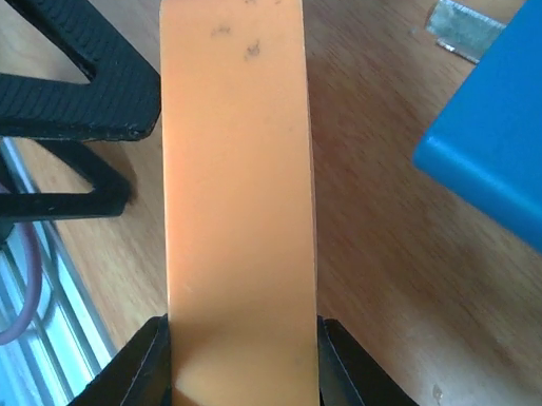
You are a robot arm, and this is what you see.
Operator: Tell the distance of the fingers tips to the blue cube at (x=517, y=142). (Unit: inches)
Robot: 2.7 in.
